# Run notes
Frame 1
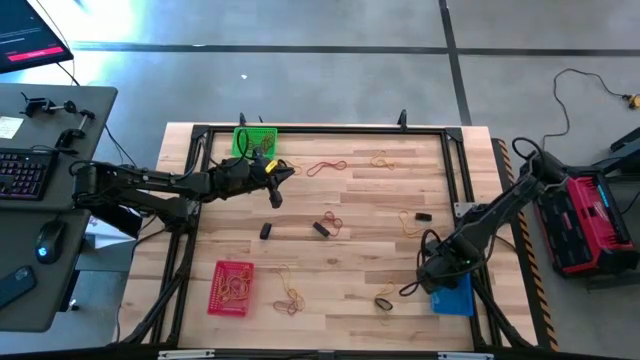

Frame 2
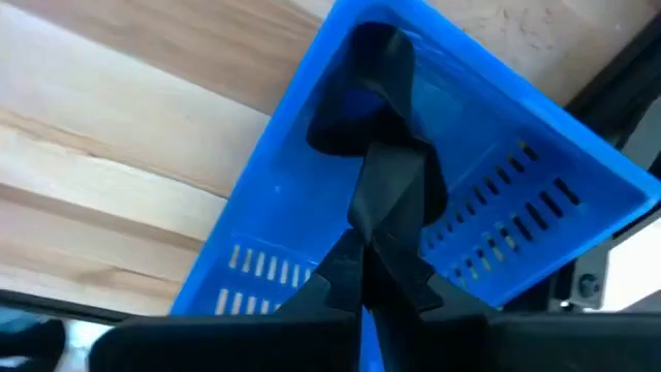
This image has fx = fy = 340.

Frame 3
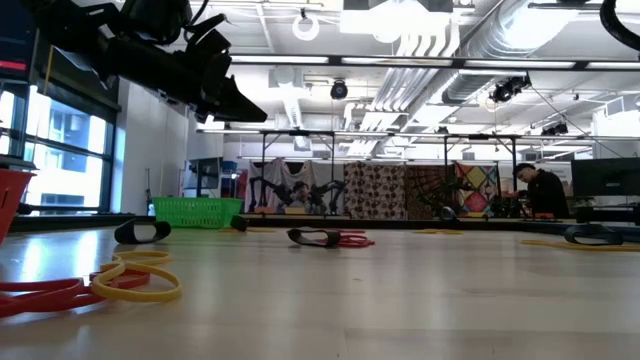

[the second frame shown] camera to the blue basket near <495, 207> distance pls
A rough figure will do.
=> about 0.15 m
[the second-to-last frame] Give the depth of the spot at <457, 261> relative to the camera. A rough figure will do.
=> about 0.16 m
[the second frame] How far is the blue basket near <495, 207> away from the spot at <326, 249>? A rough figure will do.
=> about 0.09 m
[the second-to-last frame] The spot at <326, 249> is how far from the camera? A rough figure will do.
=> about 0.19 m
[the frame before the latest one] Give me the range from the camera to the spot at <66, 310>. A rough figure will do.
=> about 0.22 m
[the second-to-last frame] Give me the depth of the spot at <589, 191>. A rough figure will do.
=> about 0.11 m
